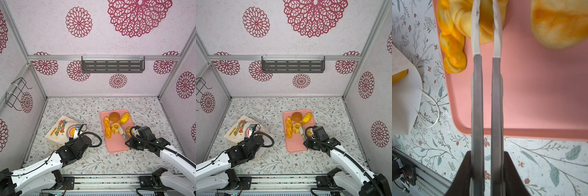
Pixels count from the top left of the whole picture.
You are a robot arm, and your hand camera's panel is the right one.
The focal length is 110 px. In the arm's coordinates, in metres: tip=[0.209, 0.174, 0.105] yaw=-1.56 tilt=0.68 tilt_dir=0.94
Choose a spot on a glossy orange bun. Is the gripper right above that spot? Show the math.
Glossy orange bun: pixel (569, 21)
Going straight down, the gripper lands at: (518, 126)
Offset right in the image ≈ 0.057 m
Offset up in the image ≈ 0.111 m
Image right, in the arm's axes = (cos(yaw), sin(yaw)) = (cos(-1.56), sin(-1.56)) = (0.011, -1.000)
Image up, in the arm's axes = (-sin(yaw), cos(yaw)) = (1.000, 0.011)
Move = offset right × image right + offset up × image up = 0.057 × (0.011, -1.000) + 0.111 × (1.000, 0.011) = (0.112, -0.056) m
Goal = tip + move = (0.209, 0.174) + (0.112, -0.056) = (0.321, 0.118) m
Length of the move = √(0.112² + (-0.056)²) = 0.125 m
Lined up (within 0.02 m)? 0.125 ≥ 0.02, so no
